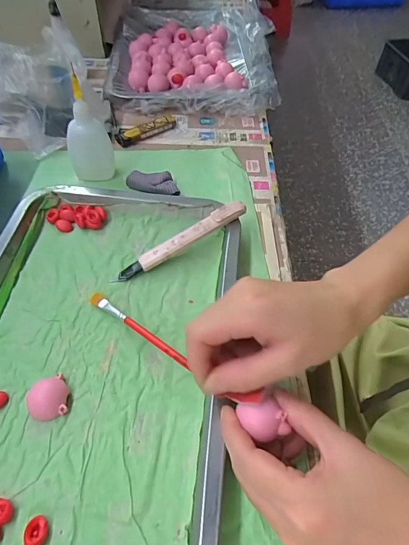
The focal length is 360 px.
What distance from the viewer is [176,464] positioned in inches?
9.30

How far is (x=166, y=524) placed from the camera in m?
0.216

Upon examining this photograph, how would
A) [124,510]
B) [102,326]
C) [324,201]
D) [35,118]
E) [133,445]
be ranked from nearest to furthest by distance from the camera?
[124,510] < [133,445] < [102,326] < [35,118] < [324,201]

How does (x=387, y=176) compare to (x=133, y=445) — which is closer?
(x=133, y=445)

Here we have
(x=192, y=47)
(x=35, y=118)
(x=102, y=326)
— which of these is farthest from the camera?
(x=192, y=47)

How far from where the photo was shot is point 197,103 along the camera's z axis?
48.4 cm

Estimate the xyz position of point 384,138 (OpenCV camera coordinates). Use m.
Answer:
(0.874, -0.652, 1.771)

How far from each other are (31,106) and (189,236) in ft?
0.790

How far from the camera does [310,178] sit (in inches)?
61.92

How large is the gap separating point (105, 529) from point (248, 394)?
0.117 m

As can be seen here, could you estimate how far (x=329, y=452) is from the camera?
7.75 inches

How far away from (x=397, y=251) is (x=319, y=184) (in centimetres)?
140.3

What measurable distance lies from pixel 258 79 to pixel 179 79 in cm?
11.2

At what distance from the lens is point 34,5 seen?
0.553m

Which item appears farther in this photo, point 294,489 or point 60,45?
point 60,45

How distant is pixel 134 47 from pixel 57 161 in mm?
273

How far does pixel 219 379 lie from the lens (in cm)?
21.6

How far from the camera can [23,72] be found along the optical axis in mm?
385

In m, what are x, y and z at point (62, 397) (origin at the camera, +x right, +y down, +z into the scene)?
(-0.100, 0.088, 0.256)

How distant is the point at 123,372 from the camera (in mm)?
273

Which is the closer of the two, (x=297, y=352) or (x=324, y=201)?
(x=297, y=352)

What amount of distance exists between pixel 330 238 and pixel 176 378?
1.224 meters

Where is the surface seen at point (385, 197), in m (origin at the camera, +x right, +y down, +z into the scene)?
(0.759, -0.315, 1.520)
